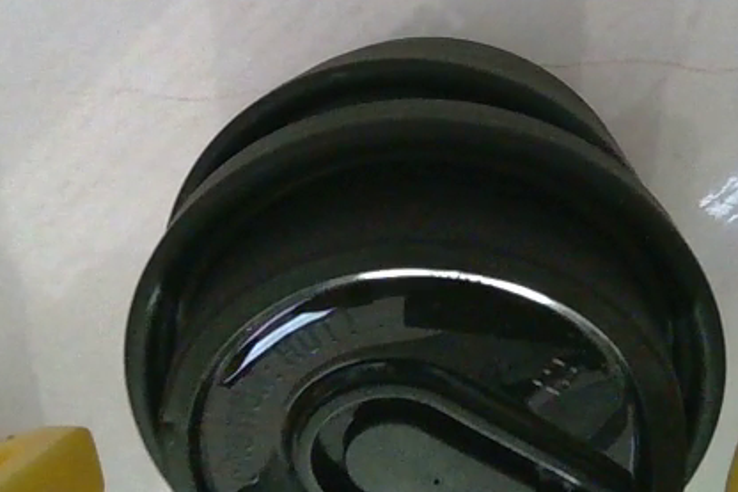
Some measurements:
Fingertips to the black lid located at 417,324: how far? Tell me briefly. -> About 0.9 inches from the black lid located at 417,324.
